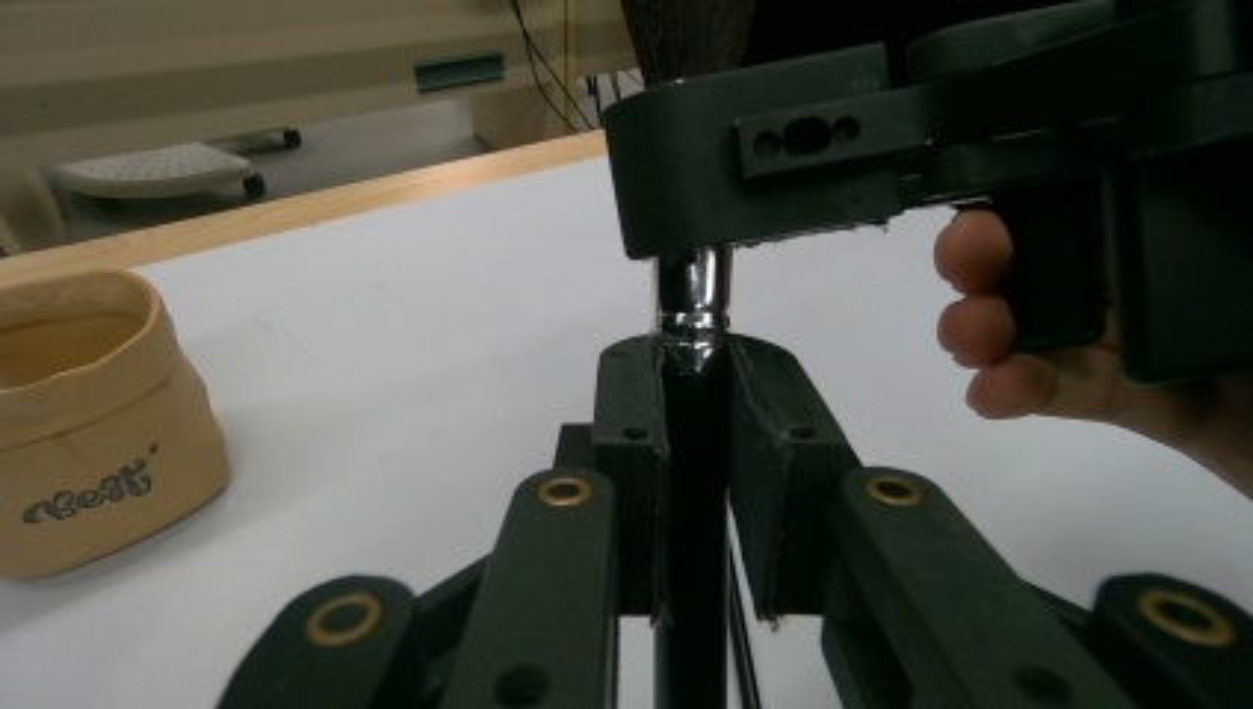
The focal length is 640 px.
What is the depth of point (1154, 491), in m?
0.267
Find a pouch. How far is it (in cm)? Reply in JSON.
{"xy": [90, 429], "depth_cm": 19.8}
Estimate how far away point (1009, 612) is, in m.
0.052
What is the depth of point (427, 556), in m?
0.232
